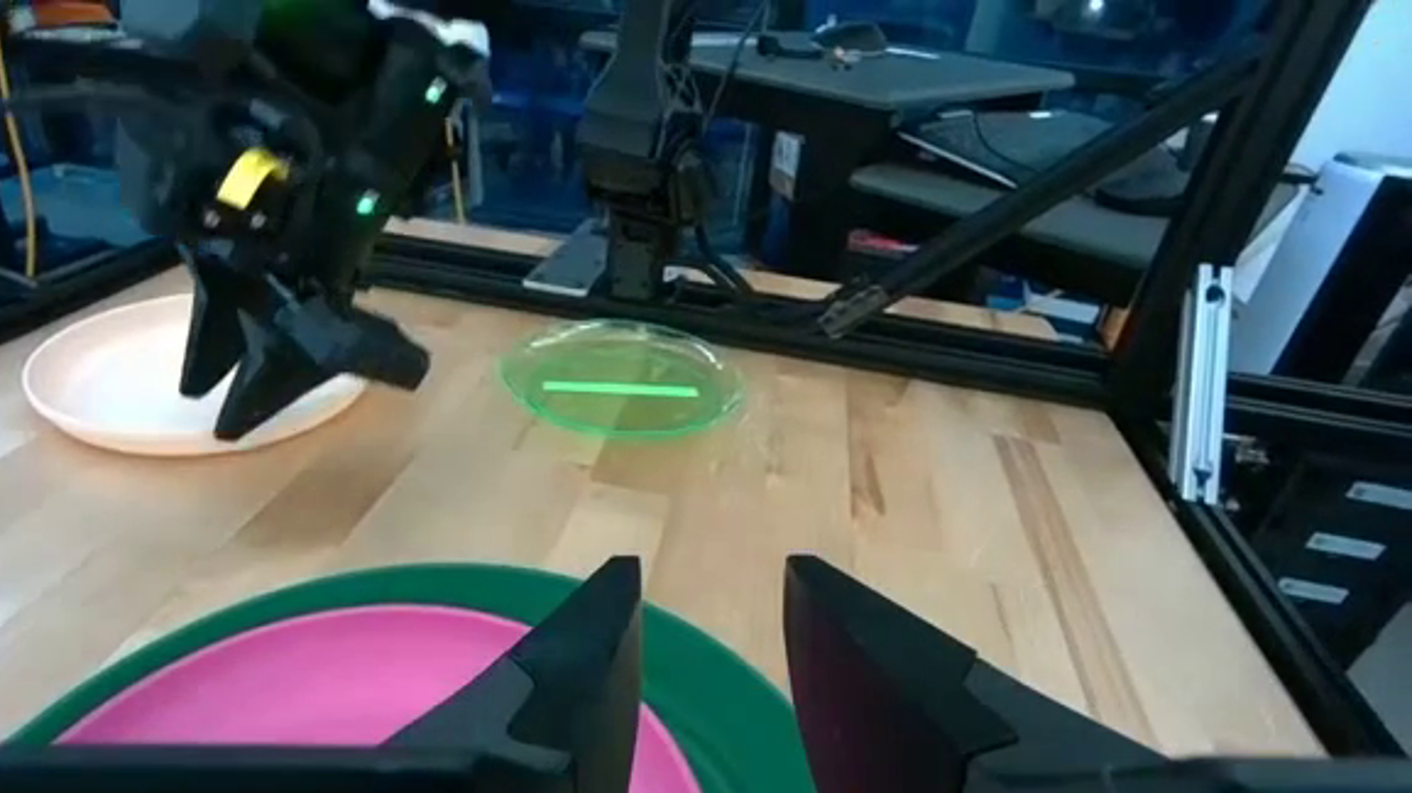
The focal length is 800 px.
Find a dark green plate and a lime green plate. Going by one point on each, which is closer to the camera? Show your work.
Dark green plate: at (713, 698), depth: about 26.5 cm
Lime green plate: at (615, 378), depth: about 52.8 cm
Comparison: 26.5 < 52.8
Closer to the camera: dark green plate
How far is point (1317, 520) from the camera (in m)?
0.551
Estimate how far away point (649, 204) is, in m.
0.548
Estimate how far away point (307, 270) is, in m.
0.350
